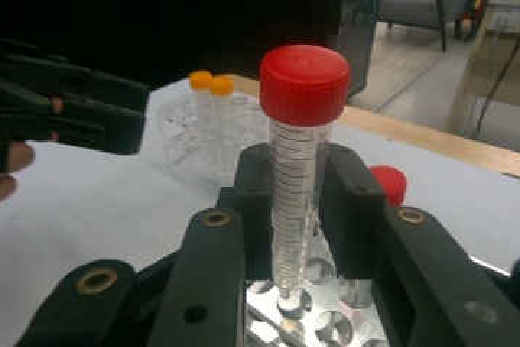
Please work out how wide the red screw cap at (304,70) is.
I'd say 17 millimetres.
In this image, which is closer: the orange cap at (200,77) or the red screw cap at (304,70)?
Looks like the red screw cap.
